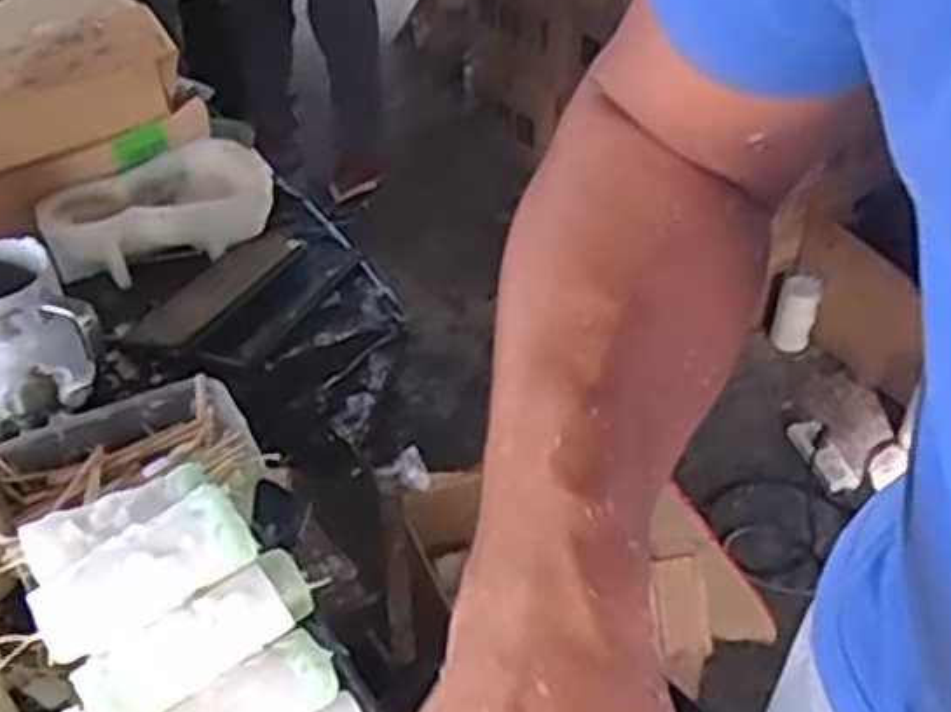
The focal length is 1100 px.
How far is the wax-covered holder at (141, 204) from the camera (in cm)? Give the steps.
Edges: (51, 256), (272, 173)
Real size ≈ 19.3 cm
Apparent size = √((272 - 51)² + (256 - 173)²) = 236 px
Distance from the camera = focal length × real size / apparent size = 1100 × 19.3 / 236 = 90.0 cm
